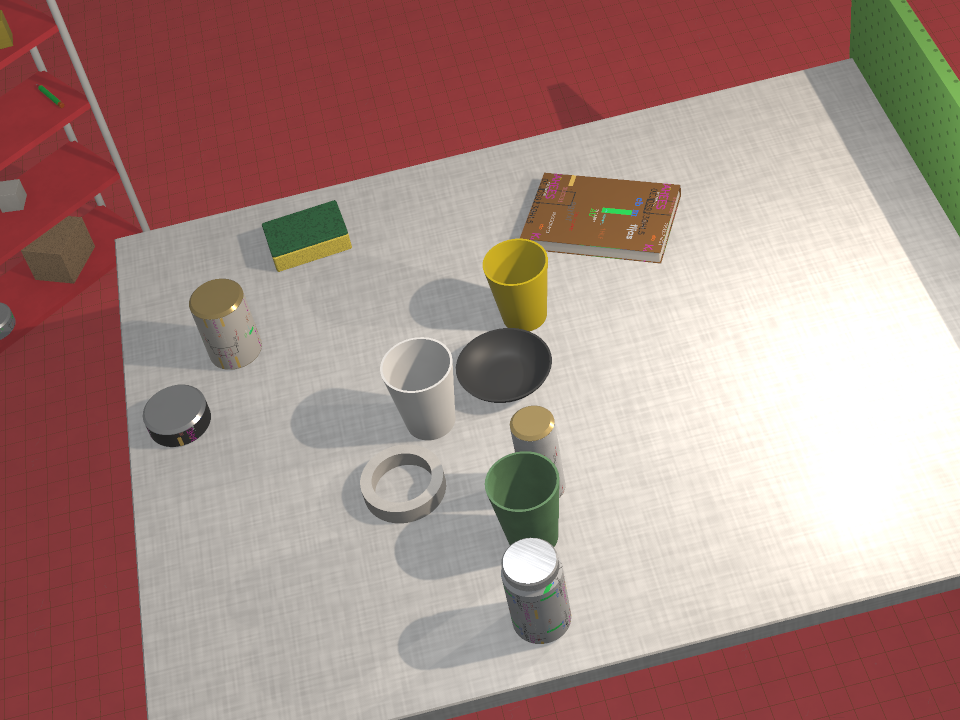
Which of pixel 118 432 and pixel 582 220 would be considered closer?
pixel 582 220

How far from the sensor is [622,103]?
11.290 ft

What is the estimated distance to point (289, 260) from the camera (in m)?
2.281

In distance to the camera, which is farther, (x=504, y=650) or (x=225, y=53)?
(x=225, y=53)

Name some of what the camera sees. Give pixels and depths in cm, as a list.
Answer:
- can (225,323): 210.8 cm
- cup (518,282): 216.3 cm

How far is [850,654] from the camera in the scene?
8.198ft

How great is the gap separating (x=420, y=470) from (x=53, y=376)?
136.6 centimetres

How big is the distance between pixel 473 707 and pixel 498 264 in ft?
2.014

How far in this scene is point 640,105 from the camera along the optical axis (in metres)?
3.429

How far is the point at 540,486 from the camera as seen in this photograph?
1.901 m

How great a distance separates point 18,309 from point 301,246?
1213 millimetres

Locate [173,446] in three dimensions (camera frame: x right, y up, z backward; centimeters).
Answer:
(-40.2, -11.3, -209.6)

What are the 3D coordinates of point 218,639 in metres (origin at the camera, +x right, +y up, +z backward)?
(-0.310, -0.331, -1.895)

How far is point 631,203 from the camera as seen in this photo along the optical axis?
7.388 feet

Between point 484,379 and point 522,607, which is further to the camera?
point 484,379

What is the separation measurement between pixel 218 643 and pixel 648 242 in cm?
79.5

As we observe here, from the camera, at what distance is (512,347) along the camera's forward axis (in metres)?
2.120

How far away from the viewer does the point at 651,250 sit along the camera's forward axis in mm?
2186
